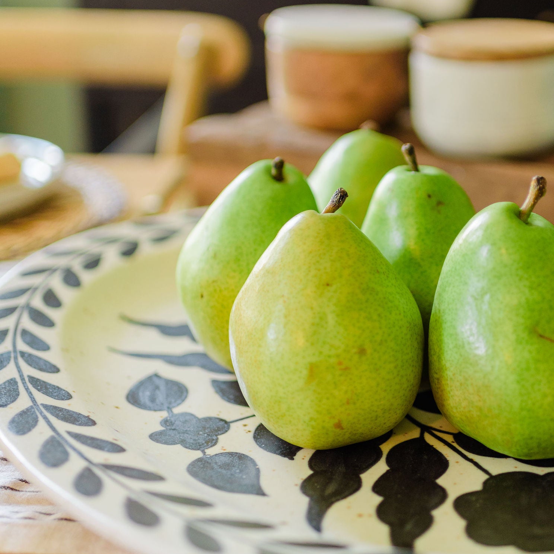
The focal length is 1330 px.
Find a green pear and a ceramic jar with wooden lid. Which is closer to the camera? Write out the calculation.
Green pear: at (521, 337), depth ≈ 50.1 cm
Ceramic jar with wooden lid: at (492, 86), depth ≈ 73.7 cm
Compare the depths: 50.1 < 73.7
Answer: green pear
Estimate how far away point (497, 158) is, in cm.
75.2
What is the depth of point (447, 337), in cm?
51.7
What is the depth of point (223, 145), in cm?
81.2
